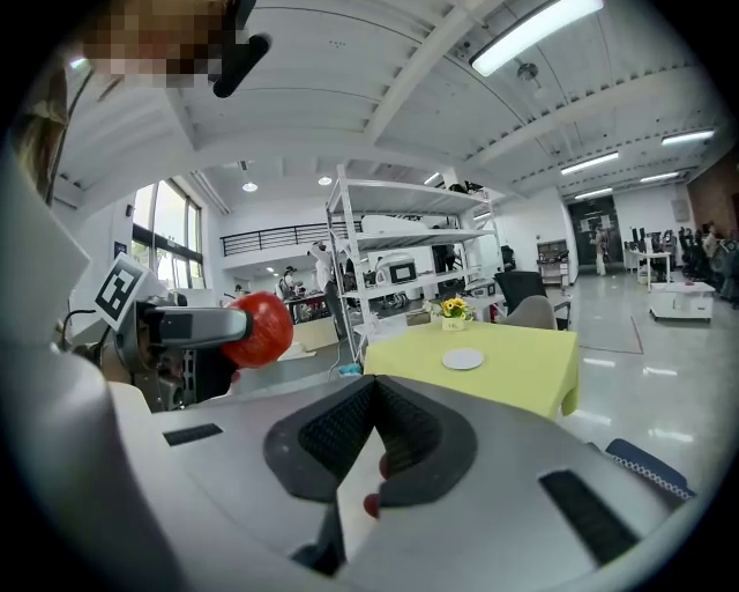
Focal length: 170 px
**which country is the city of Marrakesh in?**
Morocco

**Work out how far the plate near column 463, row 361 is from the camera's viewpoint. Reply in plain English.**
I'd say 0.57m.

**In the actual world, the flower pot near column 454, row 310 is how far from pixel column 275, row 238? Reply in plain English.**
Estimated: 7.09m.

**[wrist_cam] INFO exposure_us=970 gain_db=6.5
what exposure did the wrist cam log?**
The wrist cam logged an exposure of 970 us.

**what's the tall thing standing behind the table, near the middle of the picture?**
It's a white metal shelving unit.

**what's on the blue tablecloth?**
The tablecloth is yellow-green, not blue; it has a plate and flowers on it

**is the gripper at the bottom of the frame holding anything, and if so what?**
Can't tell, just some reddish bits visible between the fingers

